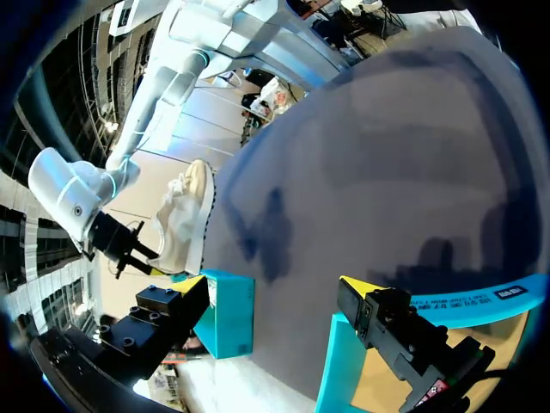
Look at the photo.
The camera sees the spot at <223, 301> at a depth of 50.3cm.
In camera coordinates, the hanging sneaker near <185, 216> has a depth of 34.6cm.
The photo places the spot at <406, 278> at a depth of 23.7cm.
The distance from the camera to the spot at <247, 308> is 54.8cm.
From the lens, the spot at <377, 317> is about 5.8cm away.
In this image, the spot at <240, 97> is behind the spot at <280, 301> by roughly 226.3cm.
